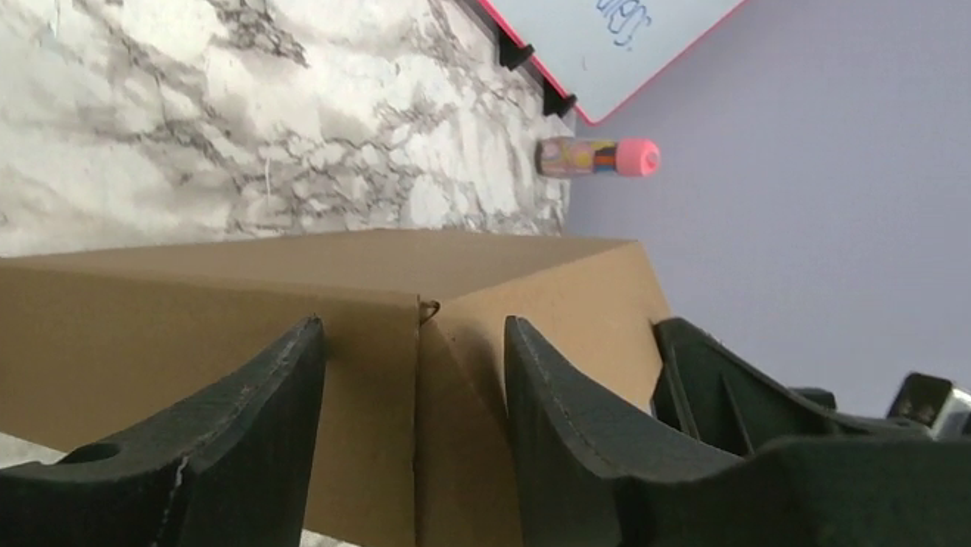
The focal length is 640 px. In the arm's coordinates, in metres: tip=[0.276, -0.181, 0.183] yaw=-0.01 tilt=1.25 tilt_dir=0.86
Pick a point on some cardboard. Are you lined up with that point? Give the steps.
Cardboard: at (109, 329)
Going straight down, the gripper lands at: (412, 330)
Gap right in the image ≈ -0.009 m
Gap up in the image ≈ -0.007 m
Image right, in the arm's axes = (cos(yaw), sin(yaw)) = (cos(-0.01), sin(-0.01)) = (1.000, -0.010)
Image up, in the arm's axes = (-sin(yaw), cos(yaw)) = (0.010, 1.000)
Move = gap right × image right + gap up × image up = -0.009 × (1.000, -0.010) + (-0.007) × (0.010, 1.000) = (-0.009, -0.007) m
Target = tip + move = (0.276, -0.181) + (-0.009, -0.007) = (0.267, -0.188) m
Distance to move = √((-0.009)² + (-0.007)²) = 0.011 m
Lined up (within 0.02 m)? 0.011 < 0.02, so yes
